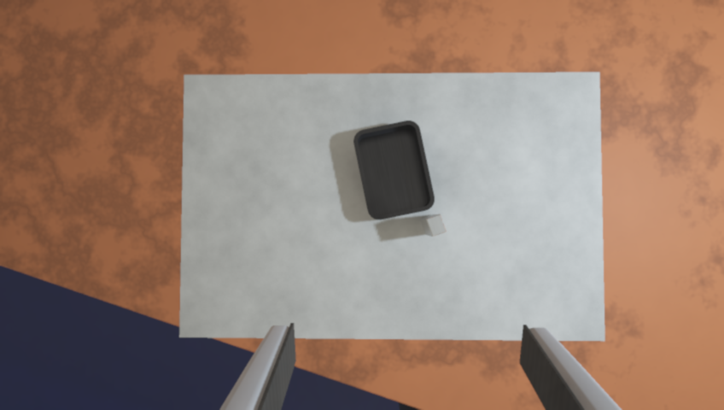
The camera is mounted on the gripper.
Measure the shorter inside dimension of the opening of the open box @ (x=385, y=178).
0.062 metres.
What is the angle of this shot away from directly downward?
2 degrees.
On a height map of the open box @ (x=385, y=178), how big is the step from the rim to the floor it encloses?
0.021 metres.
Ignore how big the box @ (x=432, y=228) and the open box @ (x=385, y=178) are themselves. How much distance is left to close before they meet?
0.007 metres.
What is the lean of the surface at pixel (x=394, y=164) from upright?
90 degrees.
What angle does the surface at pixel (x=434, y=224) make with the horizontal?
0 degrees.
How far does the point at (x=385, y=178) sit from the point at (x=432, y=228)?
0.084 metres.
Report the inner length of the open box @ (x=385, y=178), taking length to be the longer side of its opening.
0.088 metres.
